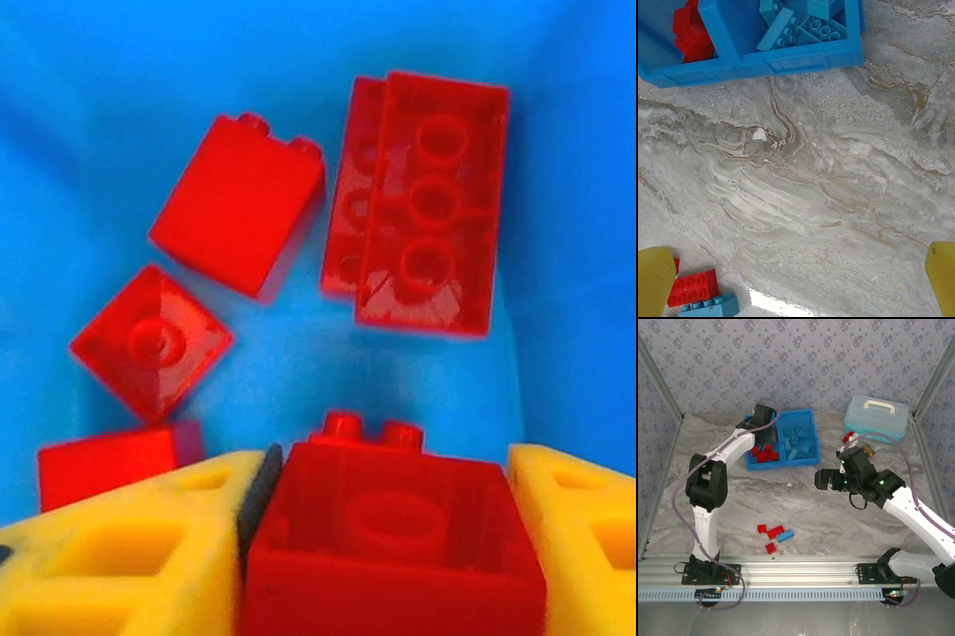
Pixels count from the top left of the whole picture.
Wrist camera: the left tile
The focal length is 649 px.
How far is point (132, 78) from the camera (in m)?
0.18
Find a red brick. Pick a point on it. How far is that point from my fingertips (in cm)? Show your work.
Where the fingertips would meet: at (386, 484), depth ≈ 9.3 cm
Red brick: at (394, 546), depth ≈ 7.1 cm
Forward = object depth - fingertip depth = 7.1 - 9.3 = -2.2 cm
Right of the fingertips ≈ 0.1 cm
Down from the fingertips ≈ -0.2 cm
Straight-line distance = sqrt(forward^2 + right^2 + down^2) = sqrt((-2.2)^2 + 0.1^2 + (-0.2)^2) = 2.2 cm
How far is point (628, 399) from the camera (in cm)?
11.7
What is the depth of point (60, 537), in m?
0.06
